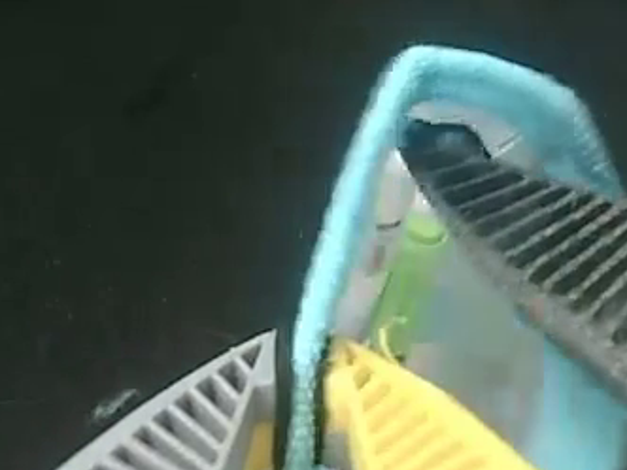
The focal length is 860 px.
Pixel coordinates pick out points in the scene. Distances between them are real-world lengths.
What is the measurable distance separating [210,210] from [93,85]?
7.7 cm

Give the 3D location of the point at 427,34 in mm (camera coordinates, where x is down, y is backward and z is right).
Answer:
(-93, -393, 53)

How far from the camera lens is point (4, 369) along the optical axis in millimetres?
335

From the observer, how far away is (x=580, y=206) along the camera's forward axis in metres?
0.14

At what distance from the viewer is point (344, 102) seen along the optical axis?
0.38 meters

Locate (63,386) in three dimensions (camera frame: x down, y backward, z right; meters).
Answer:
(0.057, -0.334, -0.094)

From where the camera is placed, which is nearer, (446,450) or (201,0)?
(446,450)

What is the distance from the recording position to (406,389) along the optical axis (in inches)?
4.70

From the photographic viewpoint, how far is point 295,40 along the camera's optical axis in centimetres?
39.0

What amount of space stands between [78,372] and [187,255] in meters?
0.06

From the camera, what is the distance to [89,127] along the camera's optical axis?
37.0cm

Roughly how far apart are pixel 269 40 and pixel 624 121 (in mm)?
166

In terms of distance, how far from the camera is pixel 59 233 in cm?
35.4

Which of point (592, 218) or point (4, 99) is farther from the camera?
point (4, 99)

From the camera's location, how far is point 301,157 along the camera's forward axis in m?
0.37

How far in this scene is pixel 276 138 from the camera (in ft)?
1.22

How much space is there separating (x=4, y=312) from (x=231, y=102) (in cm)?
12.5

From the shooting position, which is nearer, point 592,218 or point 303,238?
point 592,218

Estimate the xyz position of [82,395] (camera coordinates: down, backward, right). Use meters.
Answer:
(0.060, -0.333, -0.086)

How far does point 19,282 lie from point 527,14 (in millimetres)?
255

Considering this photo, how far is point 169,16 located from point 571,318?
1.000 ft
